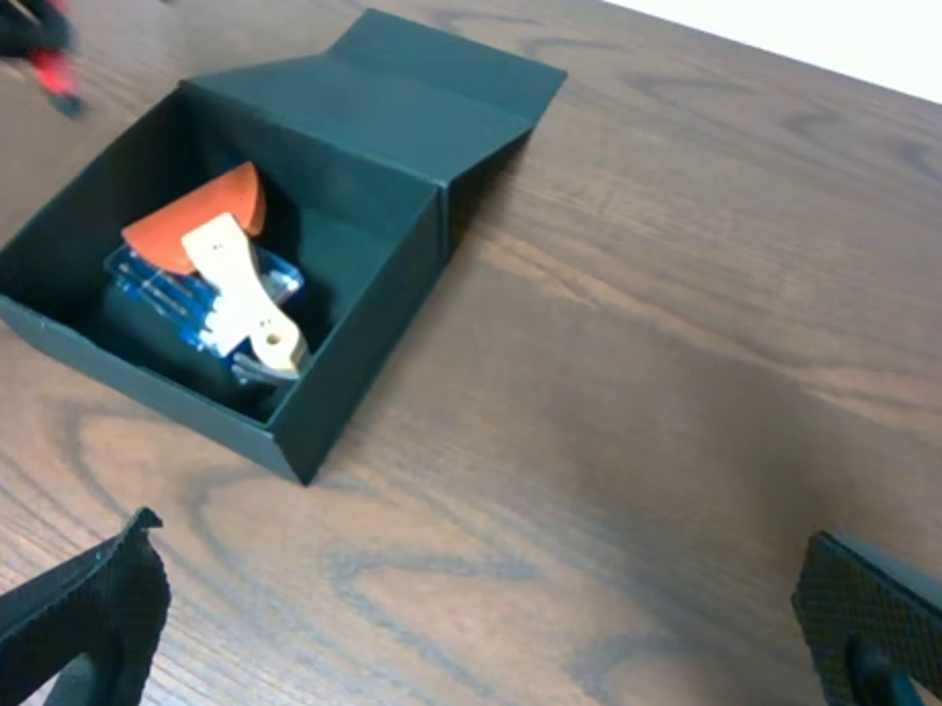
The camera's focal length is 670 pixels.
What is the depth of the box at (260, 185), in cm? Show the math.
Real size ≈ 21.6 cm
Opposite edges: (148, 115), (429, 292)
Size in pixels = √((429 − 148)² + (292 − 115)²) = 332 px
Depth = focal length × real size ÷ size in pixels = 670 × 21.6 ÷ 332 = 43.6 cm
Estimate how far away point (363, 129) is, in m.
0.442
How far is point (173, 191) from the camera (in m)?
0.468
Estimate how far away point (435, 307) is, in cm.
45.0
